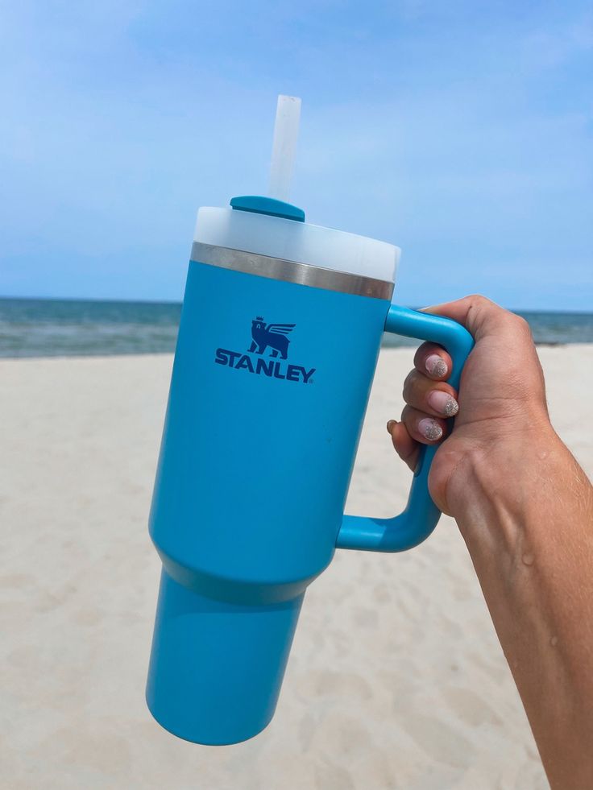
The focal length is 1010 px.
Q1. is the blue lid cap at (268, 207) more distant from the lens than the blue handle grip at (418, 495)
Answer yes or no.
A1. no

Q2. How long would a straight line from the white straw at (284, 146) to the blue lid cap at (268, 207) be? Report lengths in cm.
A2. 3.8 centimeters

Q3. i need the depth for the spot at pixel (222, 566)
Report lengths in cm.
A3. 49.8 centimeters

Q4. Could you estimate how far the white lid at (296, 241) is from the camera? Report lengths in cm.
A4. 47.4 centimeters

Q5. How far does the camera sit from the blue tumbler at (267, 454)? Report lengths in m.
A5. 0.488 meters

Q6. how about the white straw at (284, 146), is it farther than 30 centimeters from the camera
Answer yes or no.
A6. yes

